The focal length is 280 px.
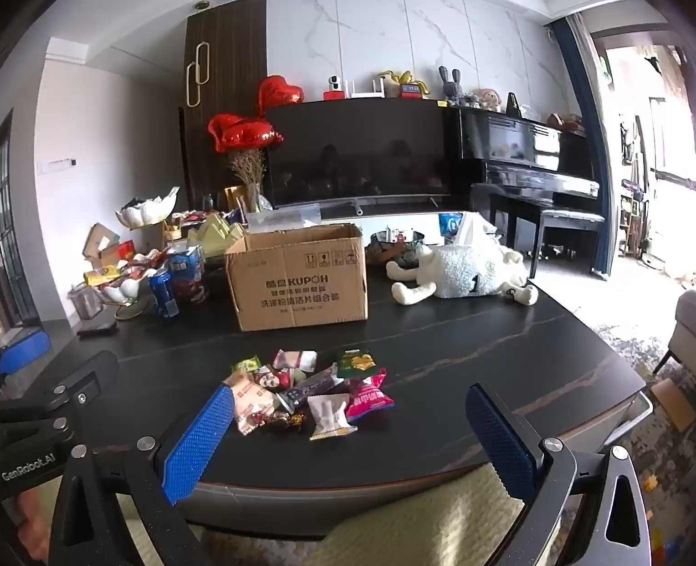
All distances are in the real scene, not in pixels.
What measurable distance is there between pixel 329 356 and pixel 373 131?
1.690 meters

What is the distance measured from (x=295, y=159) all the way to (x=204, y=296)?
1.388 m

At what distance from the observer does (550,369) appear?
32.7cm

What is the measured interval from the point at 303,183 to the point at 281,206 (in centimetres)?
21.6

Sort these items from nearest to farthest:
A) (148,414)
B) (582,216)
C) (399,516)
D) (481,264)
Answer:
(399,516)
(148,414)
(481,264)
(582,216)

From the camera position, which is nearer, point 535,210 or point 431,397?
point 431,397

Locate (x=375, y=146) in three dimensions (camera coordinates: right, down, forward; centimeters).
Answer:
(17.8, -91.2, 171.9)

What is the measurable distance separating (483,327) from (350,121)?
5.425 feet

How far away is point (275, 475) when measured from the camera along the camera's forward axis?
0.764ft

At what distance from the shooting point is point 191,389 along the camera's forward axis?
353 millimetres

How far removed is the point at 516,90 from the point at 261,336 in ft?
8.413

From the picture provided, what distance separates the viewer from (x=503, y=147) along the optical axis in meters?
1.604

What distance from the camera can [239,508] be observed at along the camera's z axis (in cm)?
24.0

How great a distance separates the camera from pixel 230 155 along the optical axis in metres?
1.599

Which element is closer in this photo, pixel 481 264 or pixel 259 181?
pixel 481 264

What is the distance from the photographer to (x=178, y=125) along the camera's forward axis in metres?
3.015

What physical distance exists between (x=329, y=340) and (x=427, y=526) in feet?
1.062

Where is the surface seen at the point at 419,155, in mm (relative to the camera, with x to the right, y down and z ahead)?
(489, -885, 1750)

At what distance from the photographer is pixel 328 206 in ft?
6.151

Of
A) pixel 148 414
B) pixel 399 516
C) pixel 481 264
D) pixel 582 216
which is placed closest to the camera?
pixel 399 516

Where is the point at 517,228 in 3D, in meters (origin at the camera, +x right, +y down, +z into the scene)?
(1.220, -0.414, 1.742)

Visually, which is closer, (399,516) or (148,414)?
(399,516)

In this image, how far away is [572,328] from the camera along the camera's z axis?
0.408 m
